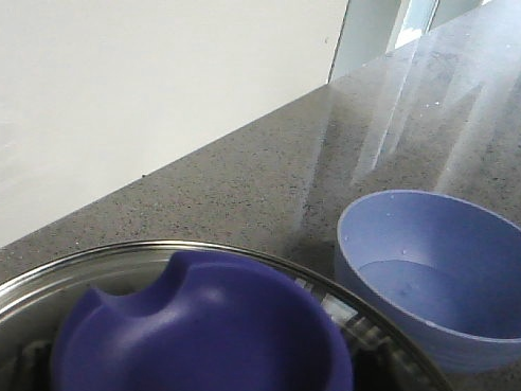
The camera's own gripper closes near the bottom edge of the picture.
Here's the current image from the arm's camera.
1. Is the light blue bowl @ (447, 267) leftward or rightward of the gripper?
right
2. how far ahead along the gripper direction is the light blue bowl
I need it in mm. Number only.
274
